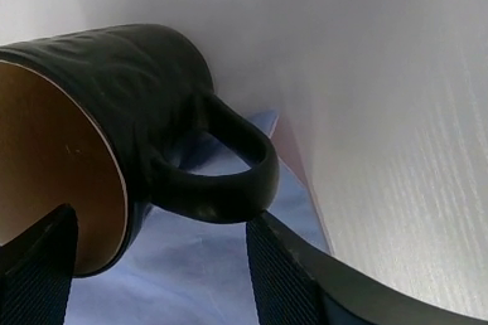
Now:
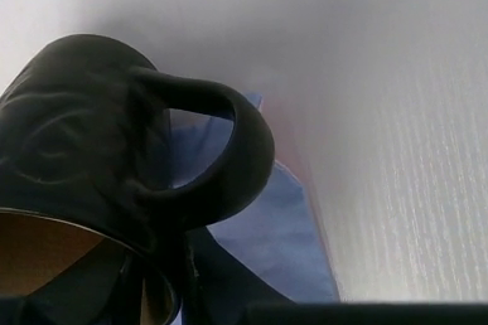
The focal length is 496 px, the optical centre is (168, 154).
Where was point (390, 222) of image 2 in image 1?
[382, 214]
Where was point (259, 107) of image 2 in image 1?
[257, 121]
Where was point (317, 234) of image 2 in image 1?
[319, 230]
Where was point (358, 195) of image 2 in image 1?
[352, 193]
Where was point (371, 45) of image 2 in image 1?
[349, 60]
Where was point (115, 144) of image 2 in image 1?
moved
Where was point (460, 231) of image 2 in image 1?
[445, 218]
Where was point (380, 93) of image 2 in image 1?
[362, 102]
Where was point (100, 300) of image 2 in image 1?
on the gripper
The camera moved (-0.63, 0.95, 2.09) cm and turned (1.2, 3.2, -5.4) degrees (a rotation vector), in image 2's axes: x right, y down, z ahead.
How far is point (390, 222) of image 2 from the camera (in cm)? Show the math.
Match in image 1: (382, 214)
Lens distortion: small
Corrected for the turn = (382, 214) rotated by (-1.2, -3.2, 5.4) degrees = (344, 241)
Shift in x = 344 - 390 = -46 px
Pixels from centre = 344 - 168 = 176 px
Depth = (focal length * move right - pixels from centre * move ahead) / shift = (496 * (-0.63) - 176 * 2.09) / (-46) = (-312.48 - 367.84) / (-46) = -680.32 / (-46) = 14.8 cm
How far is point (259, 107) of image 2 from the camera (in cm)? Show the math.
Match in image 1: (257, 121)
Lens distortion: small
Corrected for the turn = (257, 121) rotated by (-1.2, -3.2, 5.4) degrees = (231, 139)
Shift in y = 139 - 107 = 32 px
Pixels from centre = 139 - 154 = -15 px
Depth = (focal length * move down - pixels from centre * move ahead) / shift = (496 * 0.95 - (-15) * 2.09) / 32 = (471.2 - (-31.35)) / 32 = 502.55 / 32 = 15.7 cm
